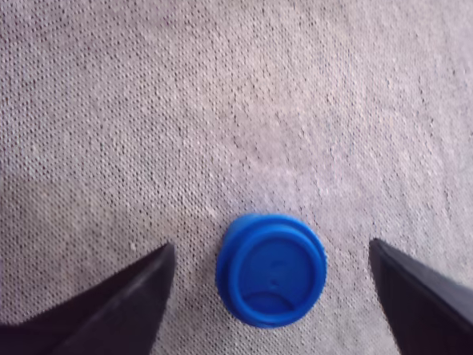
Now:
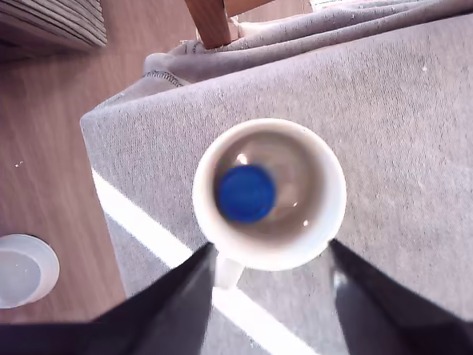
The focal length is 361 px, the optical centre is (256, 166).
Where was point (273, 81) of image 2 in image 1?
out of view
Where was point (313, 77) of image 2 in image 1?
out of view
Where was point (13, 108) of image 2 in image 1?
out of view
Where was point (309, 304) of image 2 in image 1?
out of view
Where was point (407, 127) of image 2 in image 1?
[168, 108]
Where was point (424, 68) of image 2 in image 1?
out of view
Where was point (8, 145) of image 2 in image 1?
out of view
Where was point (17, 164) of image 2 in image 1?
out of view
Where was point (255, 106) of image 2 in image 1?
out of view
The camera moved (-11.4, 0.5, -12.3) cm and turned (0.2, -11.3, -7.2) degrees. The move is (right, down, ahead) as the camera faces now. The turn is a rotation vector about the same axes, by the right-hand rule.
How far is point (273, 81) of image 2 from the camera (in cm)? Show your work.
Match in image 1: out of view, so can't triangulate
Depth by eye ≈ 26.5 cm
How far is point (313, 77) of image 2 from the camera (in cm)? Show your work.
Match in image 1: out of view, so can't triangulate
Depth by eye ≈ 26.4 cm
